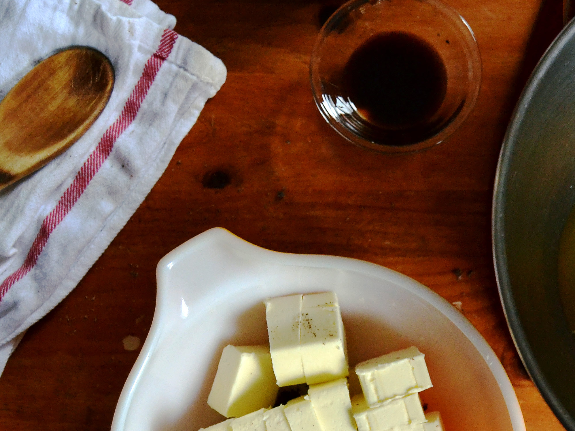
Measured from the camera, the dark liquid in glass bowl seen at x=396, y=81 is 43.8 cm away.
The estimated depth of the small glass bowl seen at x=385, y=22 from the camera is 43.7 cm.
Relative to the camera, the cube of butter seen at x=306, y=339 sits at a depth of 37.9 cm.
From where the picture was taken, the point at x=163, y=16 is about 42.5 cm away.
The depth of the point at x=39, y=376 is 42.6 cm.
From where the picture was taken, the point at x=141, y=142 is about 42.0 cm away.
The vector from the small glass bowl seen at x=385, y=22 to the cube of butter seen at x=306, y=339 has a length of 16.9 cm.
